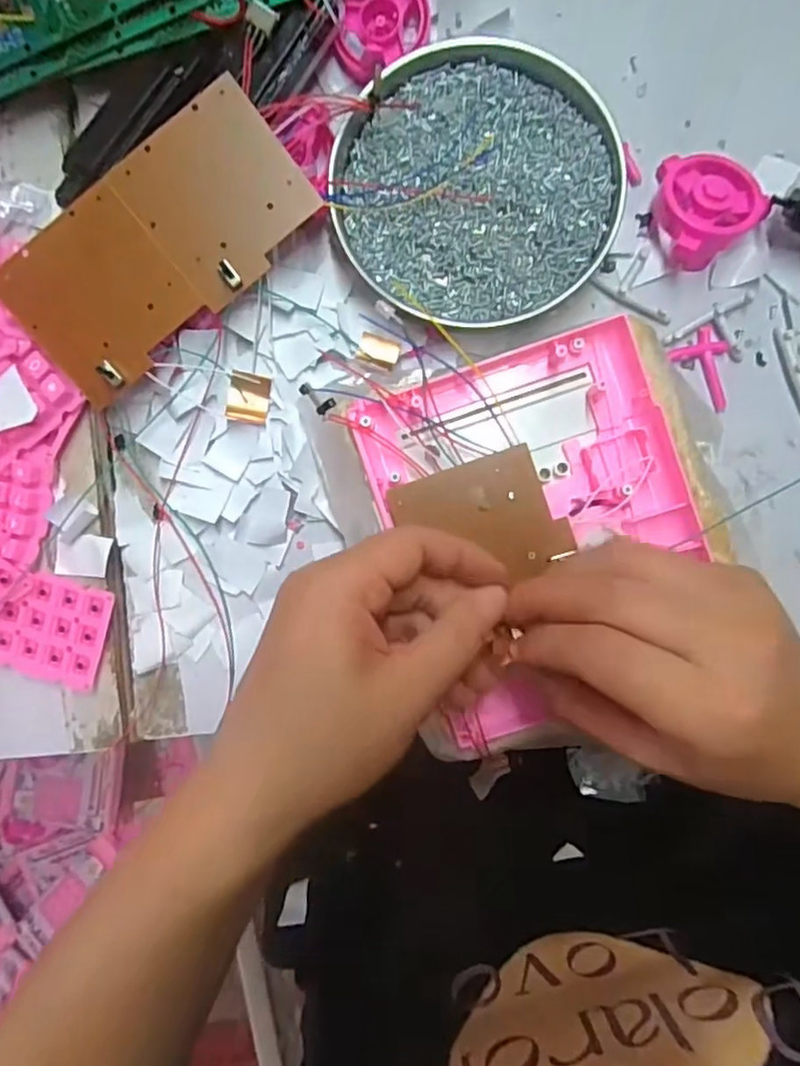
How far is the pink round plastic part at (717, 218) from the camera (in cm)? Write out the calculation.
Endpoints: (650, 211), (770, 211)
Actual size: about 5.8 cm
Apparent size = 770 - 650 = 120 px
Focal length: about 630 px
Depth = focal length * actual size / apparent size = 630 * 5.8 / 120 = 30.4 cm
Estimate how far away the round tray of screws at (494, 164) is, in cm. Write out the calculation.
Endpoints: (327, 183), (626, 183)
Actual size: about 14.6 cm
Apparent size = 626 - 327 = 299 px
Depth = focal length * actual size / apparent size = 630 * 14.6 / 299 = 30.8 cm
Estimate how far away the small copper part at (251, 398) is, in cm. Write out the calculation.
Endpoints: (252, 373), (244, 422)
Actual size: about 2.5 cm
Apparent size = sqrt((252 - 244)^2 + (422 - 373)^2) = 50 px
Depth = focal length * actual size / apparent size = 630 * 2.5 / 50 = 31.5 cm
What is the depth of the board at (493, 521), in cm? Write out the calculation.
Endpoints: (394, 526), (539, 479)
Actual size: about 6.9 cm
Apparent size = sqrt((539 - 394)^2 + (526 - 479)^2) = 152 px
Depth = focal length * actual size / apparent size = 630 * 6.9 / 152 = 28.6 cm
